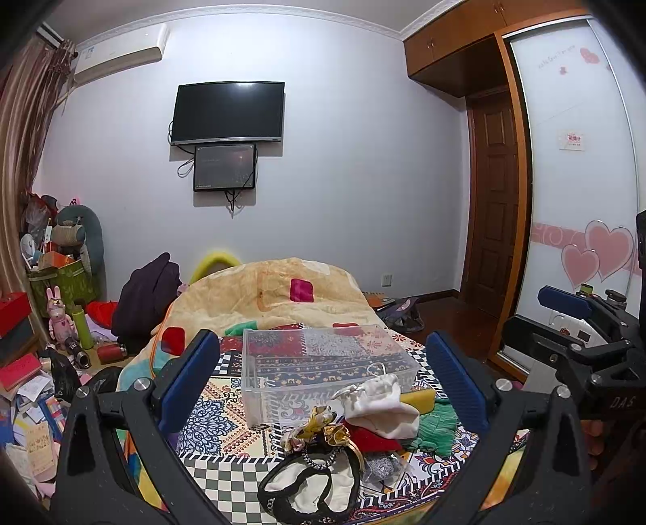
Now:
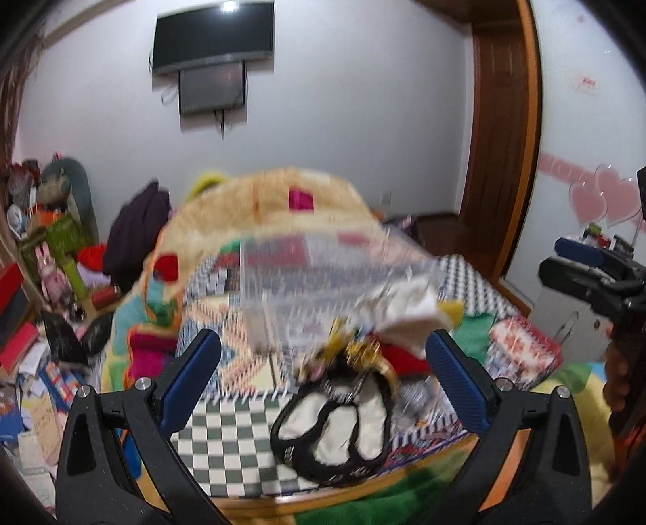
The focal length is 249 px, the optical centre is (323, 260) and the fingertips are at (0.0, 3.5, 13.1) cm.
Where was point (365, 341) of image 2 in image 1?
[337, 425]
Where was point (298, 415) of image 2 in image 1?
[281, 476]
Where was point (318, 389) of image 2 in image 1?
[300, 458]
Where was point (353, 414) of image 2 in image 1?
[326, 479]
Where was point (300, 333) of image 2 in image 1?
[290, 415]
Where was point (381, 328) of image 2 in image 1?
[350, 416]
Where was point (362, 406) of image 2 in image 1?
[335, 473]
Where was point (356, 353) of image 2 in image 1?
[330, 433]
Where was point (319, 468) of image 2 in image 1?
[293, 515]
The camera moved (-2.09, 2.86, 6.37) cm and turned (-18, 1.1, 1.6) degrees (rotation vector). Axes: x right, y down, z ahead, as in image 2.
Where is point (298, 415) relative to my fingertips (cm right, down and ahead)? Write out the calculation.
In image 1: (281, 476)
Lens distortion: too large to triangulate
Depth by eye ≈ 18.8 cm
Right of the camera ≈ -2.3 cm
Down from the camera ≈ 13.7 cm
From the fingertips = (right, down, depth) - fingertips = (-2.3, 13.7, 18.8) - (0.0, 3.5, 13.1) = (-2.3, 10.2, 5.7) cm
Would closing now pinch that exact spot? no
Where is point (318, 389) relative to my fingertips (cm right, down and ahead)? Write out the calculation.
In image 1: (300, 458)
Lens distortion: too large to triangulate
Depth by eye ≈ 20.3 cm
Right of the camera ≈ -0.5 cm
Down from the camera ≈ 11.6 cm
From the fingertips = (right, down, depth) - fingertips = (-0.5, 11.6, 20.3) - (0.0, 3.5, 13.1) = (-0.5, 8.1, 7.2) cm
Would closing now pinch that exact spot? no
